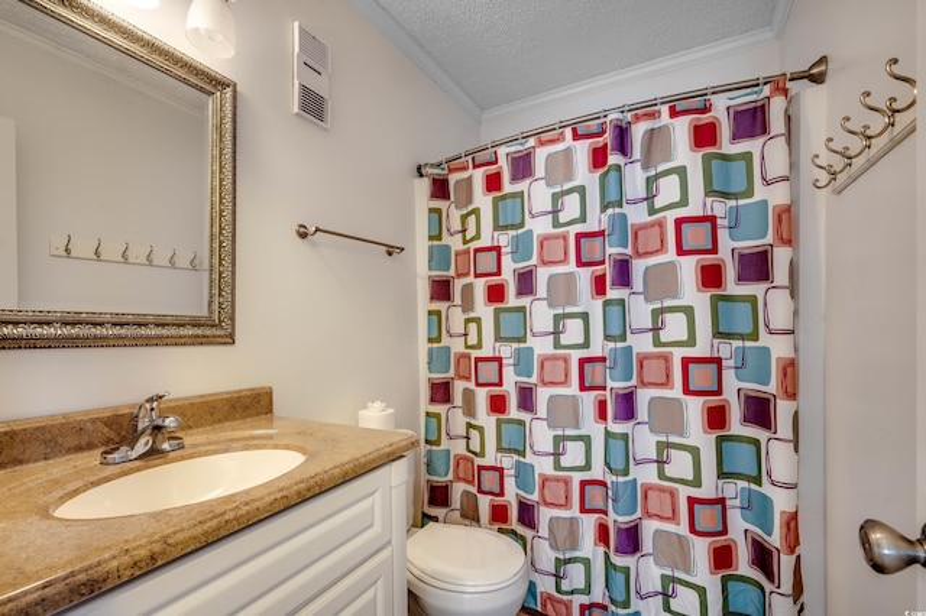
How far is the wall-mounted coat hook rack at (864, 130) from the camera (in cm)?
95.9
